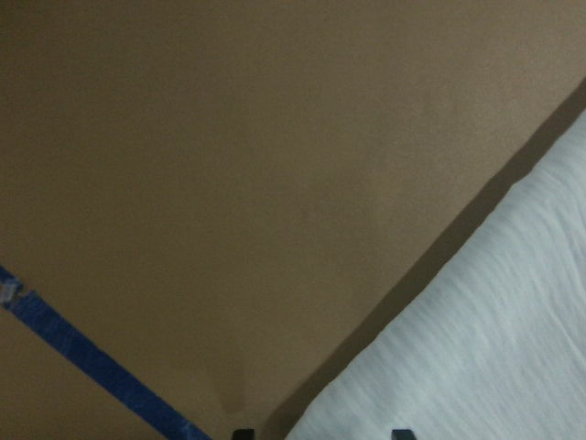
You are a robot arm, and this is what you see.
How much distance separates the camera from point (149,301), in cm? roughly 15.6 centimetres
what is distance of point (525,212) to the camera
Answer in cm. roughly 18.2 centimetres
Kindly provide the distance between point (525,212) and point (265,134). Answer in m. roughly 0.115 metres
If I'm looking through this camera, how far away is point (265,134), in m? roughly 0.160 metres
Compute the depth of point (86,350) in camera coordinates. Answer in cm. roughly 15.2 centimetres
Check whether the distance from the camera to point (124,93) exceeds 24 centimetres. no
